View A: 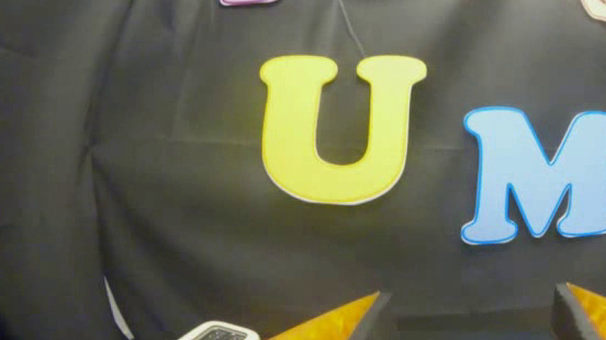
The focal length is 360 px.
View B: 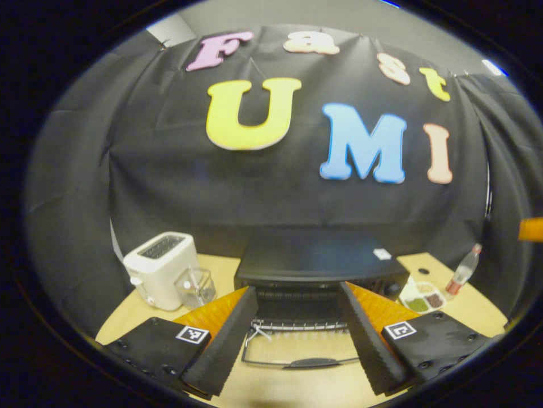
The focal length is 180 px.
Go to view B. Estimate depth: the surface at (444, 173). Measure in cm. roughly 54.2cm
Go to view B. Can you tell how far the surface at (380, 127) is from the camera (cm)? roughly 55.0cm
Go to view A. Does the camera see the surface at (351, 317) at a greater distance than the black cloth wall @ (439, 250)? no
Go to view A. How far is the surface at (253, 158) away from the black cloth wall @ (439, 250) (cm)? roughly 43.9cm
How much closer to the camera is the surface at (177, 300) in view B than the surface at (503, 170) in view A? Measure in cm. 25.0cm
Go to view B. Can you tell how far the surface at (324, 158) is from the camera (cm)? roughly 58.3cm
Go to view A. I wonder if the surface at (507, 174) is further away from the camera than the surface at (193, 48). no
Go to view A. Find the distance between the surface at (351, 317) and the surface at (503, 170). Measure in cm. roughly 60.5cm
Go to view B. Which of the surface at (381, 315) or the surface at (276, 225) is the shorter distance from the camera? the surface at (381, 315)
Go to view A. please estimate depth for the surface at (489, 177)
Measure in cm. roughly 62.0cm
